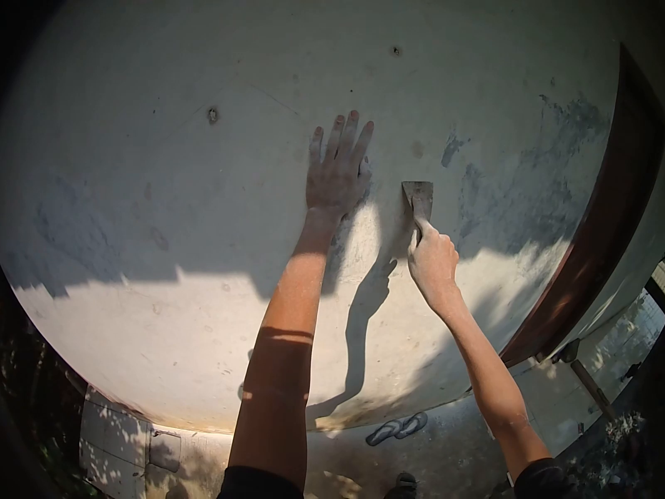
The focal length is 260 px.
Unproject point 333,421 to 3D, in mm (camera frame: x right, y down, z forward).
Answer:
(-23, 955, 1193)

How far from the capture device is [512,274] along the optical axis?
2.024 ft

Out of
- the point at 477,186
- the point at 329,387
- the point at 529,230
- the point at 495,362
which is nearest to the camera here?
the point at 495,362

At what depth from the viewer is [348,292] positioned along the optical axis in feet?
1.83

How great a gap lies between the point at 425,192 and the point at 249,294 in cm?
40.7

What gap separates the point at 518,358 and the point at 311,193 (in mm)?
2021

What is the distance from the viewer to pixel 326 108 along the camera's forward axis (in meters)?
0.33

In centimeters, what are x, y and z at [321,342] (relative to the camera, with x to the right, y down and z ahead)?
(-3.5, 24.8, 65.8)

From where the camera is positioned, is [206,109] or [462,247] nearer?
[206,109]

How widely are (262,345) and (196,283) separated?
1.186 feet

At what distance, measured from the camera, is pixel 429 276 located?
1.098 ft

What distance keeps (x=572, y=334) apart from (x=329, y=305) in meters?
2.10

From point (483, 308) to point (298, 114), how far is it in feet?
2.39

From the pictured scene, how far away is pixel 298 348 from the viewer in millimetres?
224

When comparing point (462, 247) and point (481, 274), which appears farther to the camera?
point (481, 274)

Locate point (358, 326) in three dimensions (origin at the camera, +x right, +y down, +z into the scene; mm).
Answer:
(65, 200, 640)

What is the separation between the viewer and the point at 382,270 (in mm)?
532

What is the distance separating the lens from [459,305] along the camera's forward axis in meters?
0.32

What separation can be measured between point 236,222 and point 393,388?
3.083 ft

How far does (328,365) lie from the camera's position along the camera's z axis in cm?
74.8

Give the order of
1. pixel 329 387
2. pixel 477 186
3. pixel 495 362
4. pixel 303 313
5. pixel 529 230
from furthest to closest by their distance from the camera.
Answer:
pixel 329 387 → pixel 529 230 → pixel 477 186 → pixel 495 362 → pixel 303 313

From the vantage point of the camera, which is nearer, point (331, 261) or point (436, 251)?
point (436, 251)

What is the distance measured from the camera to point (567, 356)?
1.37 meters
